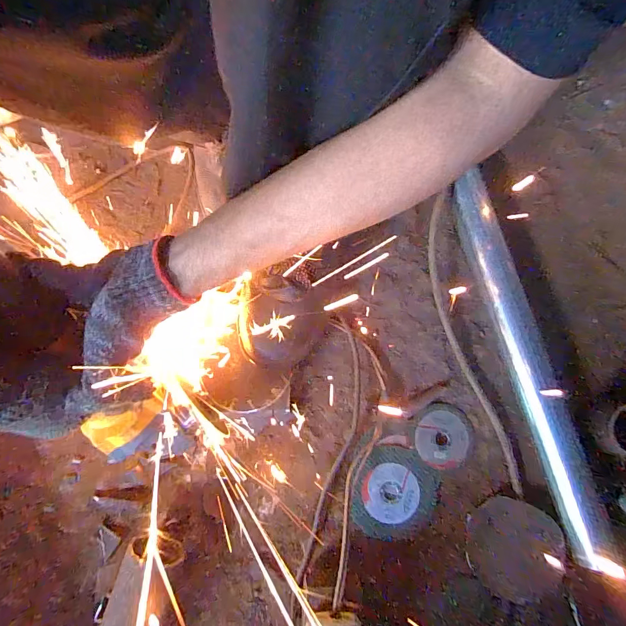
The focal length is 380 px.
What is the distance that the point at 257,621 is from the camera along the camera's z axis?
43.5cm

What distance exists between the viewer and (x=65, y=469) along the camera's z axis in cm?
45.3

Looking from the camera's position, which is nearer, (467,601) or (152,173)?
(467,601)

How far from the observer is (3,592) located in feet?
1.390

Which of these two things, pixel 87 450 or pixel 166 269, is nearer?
pixel 166 269

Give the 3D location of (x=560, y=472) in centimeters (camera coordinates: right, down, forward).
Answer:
(28.7, 18.5, 43.8)

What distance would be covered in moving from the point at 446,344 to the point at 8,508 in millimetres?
561

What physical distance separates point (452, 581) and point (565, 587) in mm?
125

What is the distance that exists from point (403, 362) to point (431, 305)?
0.263 ft

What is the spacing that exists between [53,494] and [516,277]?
0.611 meters

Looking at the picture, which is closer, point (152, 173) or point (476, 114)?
point (476, 114)

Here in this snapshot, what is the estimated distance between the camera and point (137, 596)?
37.8cm

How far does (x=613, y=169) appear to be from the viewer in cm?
35.4

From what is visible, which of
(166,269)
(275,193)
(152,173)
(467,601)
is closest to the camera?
(275,193)

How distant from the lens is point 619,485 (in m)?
0.453

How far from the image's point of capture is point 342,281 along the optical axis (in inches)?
18.30

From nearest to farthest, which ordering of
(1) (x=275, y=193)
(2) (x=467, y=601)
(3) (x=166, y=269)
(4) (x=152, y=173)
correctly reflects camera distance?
1. (1) (x=275, y=193)
2. (3) (x=166, y=269)
3. (2) (x=467, y=601)
4. (4) (x=152, y=173)

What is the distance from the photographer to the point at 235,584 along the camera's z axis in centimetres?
43.9

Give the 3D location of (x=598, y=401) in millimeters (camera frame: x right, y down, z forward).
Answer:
(335, 104, 444)

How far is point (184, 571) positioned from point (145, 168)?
505mm

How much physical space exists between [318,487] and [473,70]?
0.427 m

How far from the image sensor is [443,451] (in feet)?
1.523

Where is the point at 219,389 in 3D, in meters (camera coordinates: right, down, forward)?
(-0.112, 0.091, 0.450)
